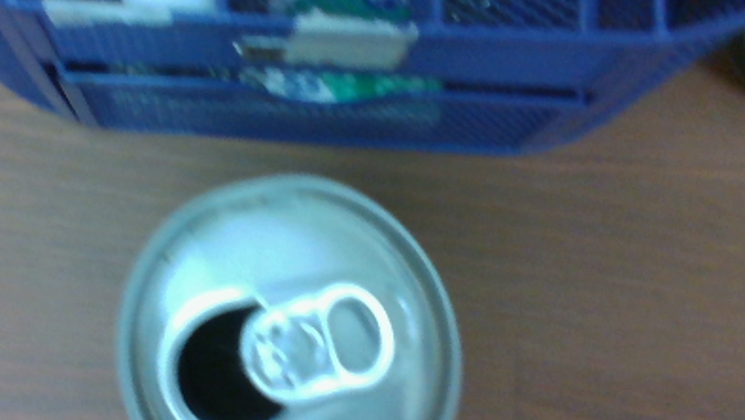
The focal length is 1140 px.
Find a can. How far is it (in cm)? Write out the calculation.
Position in the image: (290, 343)
Edges: (120, 357), (460, 357)
Apparent size = 460 - 120 = 340 px
Physical size ≈ 5.5 cm
Depth = focal length * physical size / apparent size = 1140 * 5.5 / 340 = 18.4 cm
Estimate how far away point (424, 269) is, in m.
0.187
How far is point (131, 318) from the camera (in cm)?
18.4
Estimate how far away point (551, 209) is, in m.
0.336
